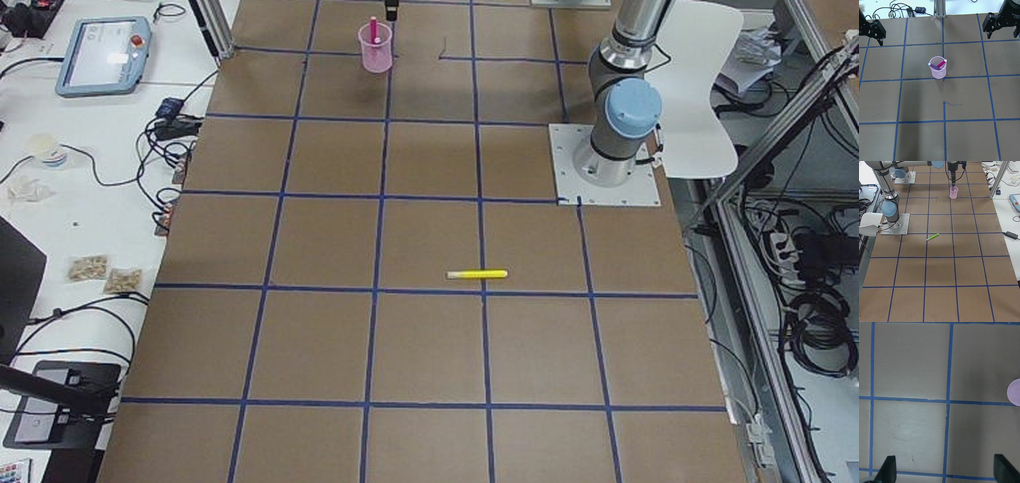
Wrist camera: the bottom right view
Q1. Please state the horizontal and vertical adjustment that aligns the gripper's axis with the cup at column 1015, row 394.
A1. right by 20.7 cm and up by 4.3 cm

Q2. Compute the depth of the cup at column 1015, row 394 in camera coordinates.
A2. 42.1 cm

